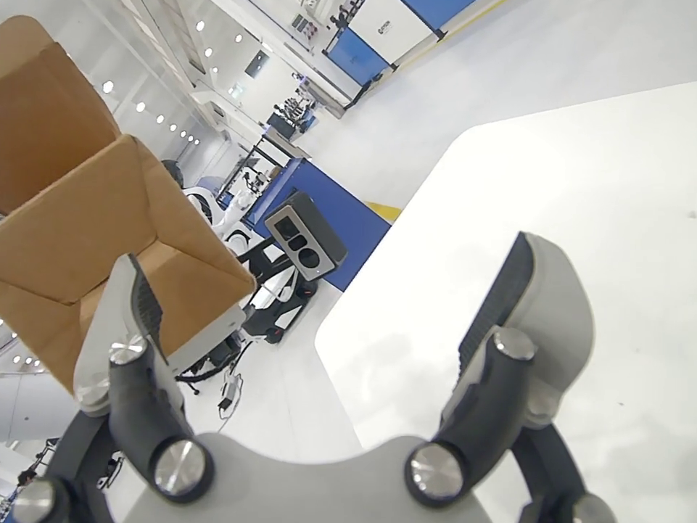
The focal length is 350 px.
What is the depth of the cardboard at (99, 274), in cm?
14.1
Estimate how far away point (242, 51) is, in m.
6.047
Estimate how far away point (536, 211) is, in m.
0.471
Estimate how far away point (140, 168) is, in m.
0.144
